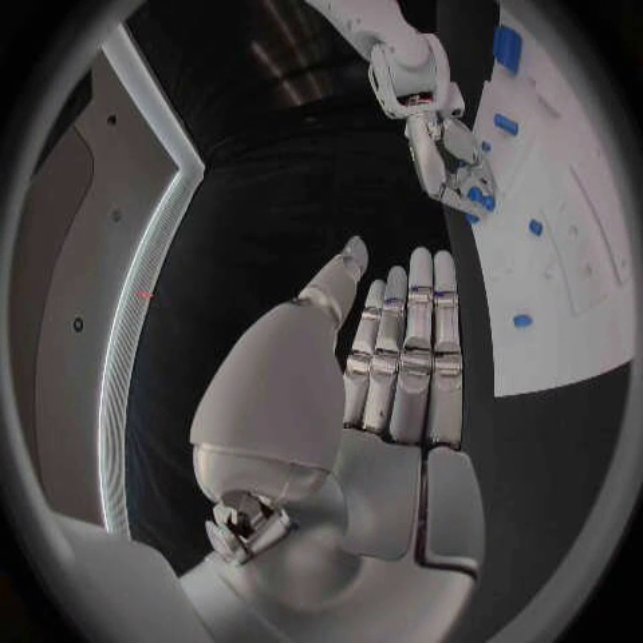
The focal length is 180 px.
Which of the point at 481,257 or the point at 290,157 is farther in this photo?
the point at 290,157

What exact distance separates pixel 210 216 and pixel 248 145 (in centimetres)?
58.9

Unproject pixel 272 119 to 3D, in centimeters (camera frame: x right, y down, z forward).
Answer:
(-38.5, -118.3, 102.2)

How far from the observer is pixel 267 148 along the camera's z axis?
1.070 meters

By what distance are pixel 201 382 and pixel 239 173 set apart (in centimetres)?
108.9

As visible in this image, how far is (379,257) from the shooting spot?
0.644m

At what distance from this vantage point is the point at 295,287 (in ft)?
2.191

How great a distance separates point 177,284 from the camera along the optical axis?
0.827 m

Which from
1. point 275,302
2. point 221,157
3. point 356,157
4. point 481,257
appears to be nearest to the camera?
point 481,257

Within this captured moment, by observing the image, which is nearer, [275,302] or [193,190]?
[275,302]

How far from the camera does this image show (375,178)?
0.786 metres

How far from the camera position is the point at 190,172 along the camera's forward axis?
1056 mm

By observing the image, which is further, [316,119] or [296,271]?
[316,119]

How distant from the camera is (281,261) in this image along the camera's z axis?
0.717m

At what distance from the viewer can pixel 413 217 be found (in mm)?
674

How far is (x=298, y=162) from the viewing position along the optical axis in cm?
93.9

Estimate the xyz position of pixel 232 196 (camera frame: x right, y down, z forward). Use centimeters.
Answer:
(-56.9, -60.9, 95.4)

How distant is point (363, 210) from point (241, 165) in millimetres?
972

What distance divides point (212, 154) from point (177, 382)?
1419mm

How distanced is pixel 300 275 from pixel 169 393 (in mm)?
757

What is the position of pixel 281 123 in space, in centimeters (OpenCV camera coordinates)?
(-31.4, -115.2, 103.9)

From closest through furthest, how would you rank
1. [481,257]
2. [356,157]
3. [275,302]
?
[481,257] → [275,302] → [356,157]

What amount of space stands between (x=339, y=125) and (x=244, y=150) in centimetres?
73.0
